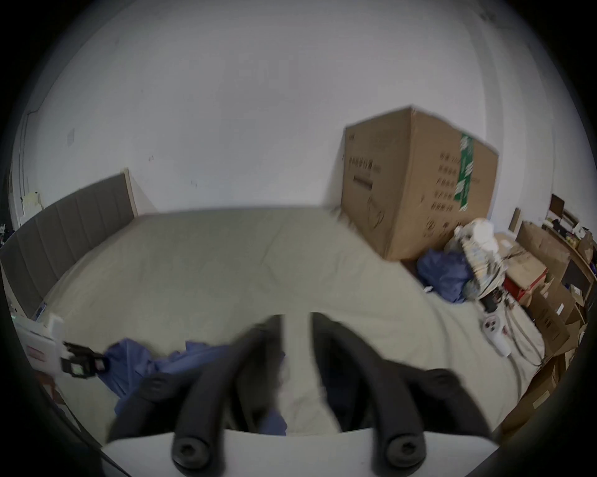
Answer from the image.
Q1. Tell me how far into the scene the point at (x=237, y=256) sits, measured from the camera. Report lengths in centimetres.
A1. 54.9 centimetres

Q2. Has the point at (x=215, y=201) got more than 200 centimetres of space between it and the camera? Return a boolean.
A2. false

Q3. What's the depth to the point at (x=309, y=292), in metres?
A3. 0.417 metres

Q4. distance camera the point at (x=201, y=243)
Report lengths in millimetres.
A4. 615 millimetres

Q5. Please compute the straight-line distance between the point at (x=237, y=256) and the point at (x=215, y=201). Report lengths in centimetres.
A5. 64.6 centimetres

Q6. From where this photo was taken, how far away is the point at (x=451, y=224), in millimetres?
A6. 478 millimetres

